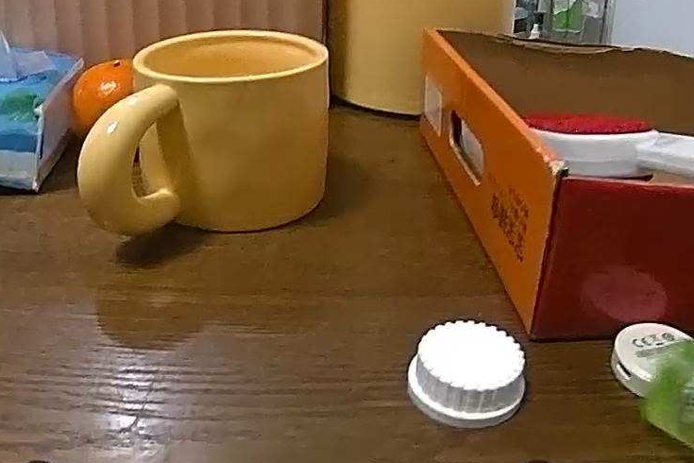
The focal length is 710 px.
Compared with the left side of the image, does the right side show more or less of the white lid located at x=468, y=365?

More

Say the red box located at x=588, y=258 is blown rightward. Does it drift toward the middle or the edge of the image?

The edge

